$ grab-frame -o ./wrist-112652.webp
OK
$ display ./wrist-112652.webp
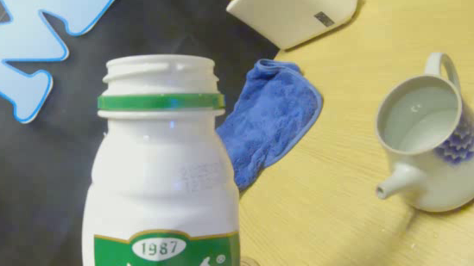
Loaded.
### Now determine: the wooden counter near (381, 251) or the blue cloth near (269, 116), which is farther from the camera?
the blue cloth

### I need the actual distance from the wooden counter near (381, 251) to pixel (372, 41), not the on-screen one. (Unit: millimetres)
325 mm

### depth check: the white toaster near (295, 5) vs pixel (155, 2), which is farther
pixel (155, 2)

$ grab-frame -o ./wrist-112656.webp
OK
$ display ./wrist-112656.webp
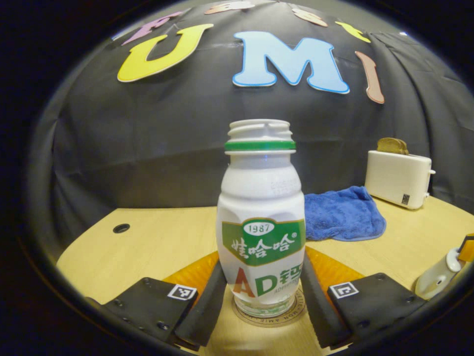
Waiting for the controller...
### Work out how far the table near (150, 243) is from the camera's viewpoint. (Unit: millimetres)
278 mm

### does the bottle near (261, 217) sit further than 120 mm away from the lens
no

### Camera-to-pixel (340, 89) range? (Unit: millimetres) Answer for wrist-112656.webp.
357 mm

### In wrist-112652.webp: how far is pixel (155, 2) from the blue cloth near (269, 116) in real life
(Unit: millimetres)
368 mm

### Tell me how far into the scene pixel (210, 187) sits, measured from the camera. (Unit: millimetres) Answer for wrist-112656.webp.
439 mm

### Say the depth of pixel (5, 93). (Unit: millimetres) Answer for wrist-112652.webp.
405 mm

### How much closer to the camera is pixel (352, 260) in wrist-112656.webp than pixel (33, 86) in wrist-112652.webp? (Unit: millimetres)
262 mm

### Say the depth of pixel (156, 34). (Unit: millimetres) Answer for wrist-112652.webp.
536 mm

